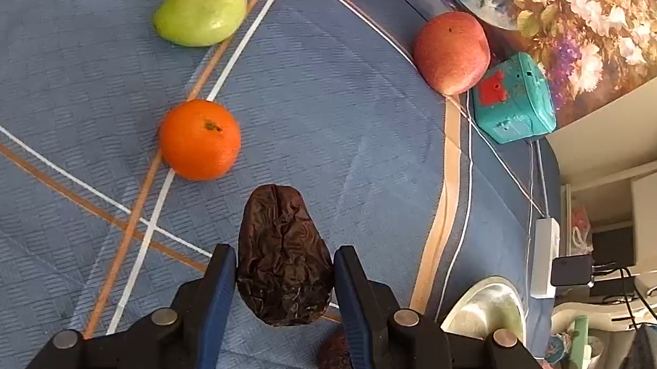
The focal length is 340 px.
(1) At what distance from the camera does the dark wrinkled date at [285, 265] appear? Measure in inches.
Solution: 4.5 inches
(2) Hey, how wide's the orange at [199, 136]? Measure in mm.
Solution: 39 millimeters
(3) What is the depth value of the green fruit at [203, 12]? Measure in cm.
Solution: 16.4 centimeters
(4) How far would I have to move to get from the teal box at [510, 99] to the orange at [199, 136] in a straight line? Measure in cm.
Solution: 32.3 centimeters
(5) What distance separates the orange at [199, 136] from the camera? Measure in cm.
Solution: 14.9 centimeters
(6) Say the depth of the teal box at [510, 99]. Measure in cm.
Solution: 29.5 centimeters
